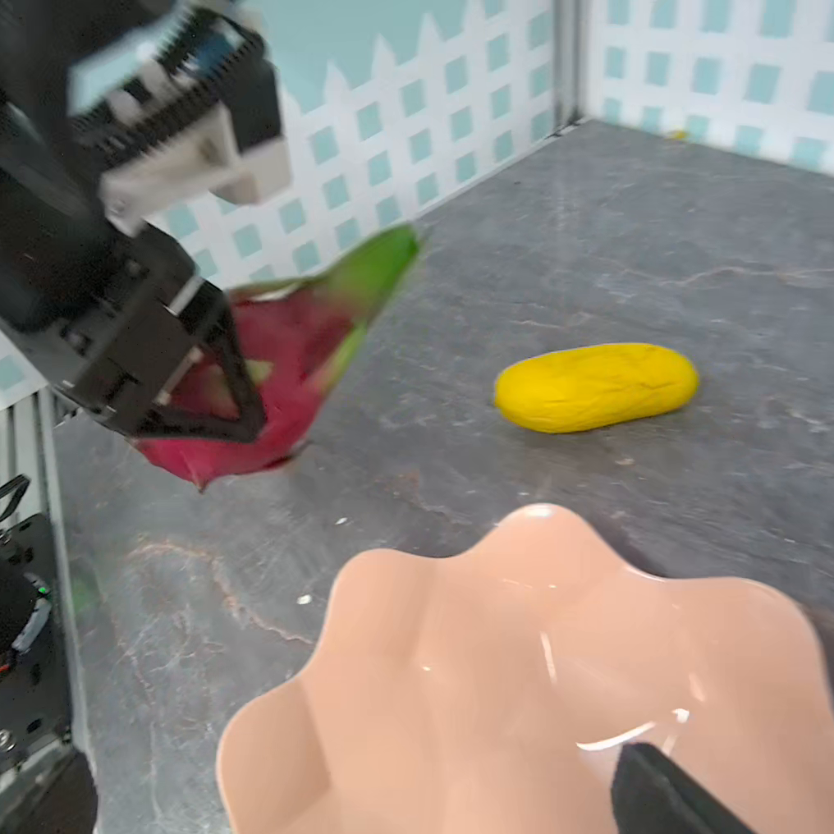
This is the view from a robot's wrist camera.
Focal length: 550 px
### If my eyes are on the yellow fruit at (588, 387) and I'm where the camera is, should I glance right or left to spot the dragon fruit at (304, 319)?
left

### The yellow fruit at (588, 387) would fall on which page of a book spread, left or right, if the image is printed as-is?
right

